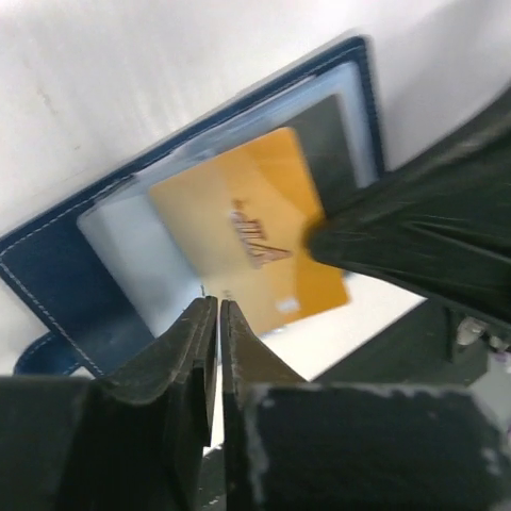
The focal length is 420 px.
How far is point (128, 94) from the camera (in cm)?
13.5
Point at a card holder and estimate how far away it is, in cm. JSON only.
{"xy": [46, 260], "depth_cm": 14.5}
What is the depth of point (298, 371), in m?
0.240
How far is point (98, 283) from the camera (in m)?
0.157
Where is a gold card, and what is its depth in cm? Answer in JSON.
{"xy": [237, 212], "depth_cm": 15.5}
